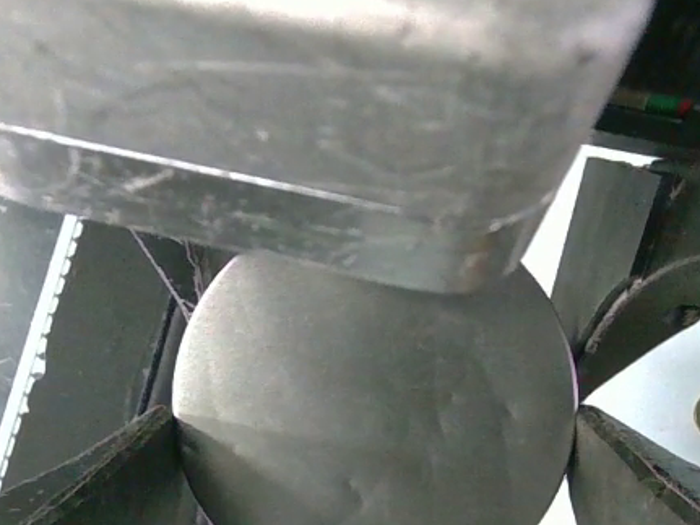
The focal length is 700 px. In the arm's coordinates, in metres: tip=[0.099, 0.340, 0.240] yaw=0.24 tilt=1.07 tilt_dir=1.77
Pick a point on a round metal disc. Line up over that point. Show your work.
Round metal disc: at (374, 402)
Spot straight below the gripper: (374, 421)
Error right in the image ≈ 0.000 m
Error up in the image ≈ 0.003 m
Image right, in the arm's axes = (cos(yaw), sin(yaw)) = (cos(0.24), sin(0.24)) = (0.971, 0.238)
Image up, in the arm's axes = (-sin(yaw), cos(yaw)) = (-0.238, 0.971)
Move = error right × image right + error up × image up = 0.000 × (0.971, 0.238) + 0.003 × (-0.238, 0.971) = (-0.001, 0.003) m
Target = tip + move = (0.099, 0.340) + (-0.001, 0.003) = (0.098, 0.343) m
Distance to move = √((-0.001)² + 0.003²) = 0.003 m
Already lined up (within 0.02 m)? 0.003 < 0.02, so yes
